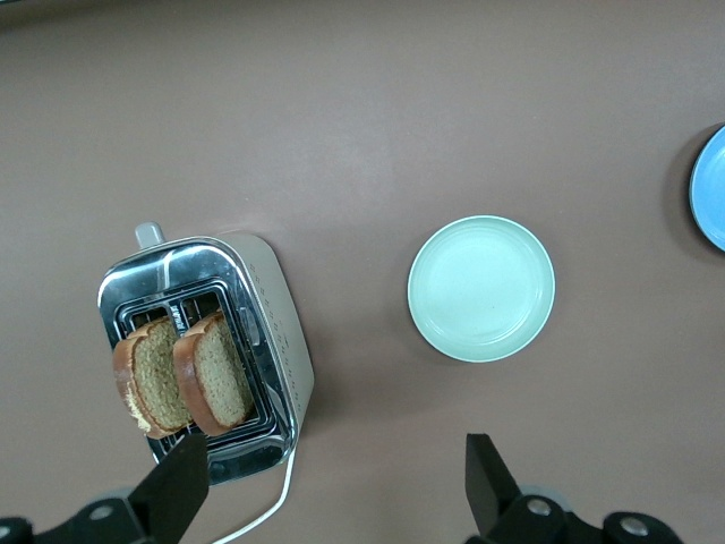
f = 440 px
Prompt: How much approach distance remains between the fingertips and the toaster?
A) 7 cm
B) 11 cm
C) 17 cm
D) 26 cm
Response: D

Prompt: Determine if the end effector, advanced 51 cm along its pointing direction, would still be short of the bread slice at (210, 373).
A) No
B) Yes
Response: A

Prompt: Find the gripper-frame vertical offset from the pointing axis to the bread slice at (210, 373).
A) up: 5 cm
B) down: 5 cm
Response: B

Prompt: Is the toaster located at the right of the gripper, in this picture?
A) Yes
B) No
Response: B

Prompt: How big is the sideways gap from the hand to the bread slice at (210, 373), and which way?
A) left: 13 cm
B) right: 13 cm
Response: A

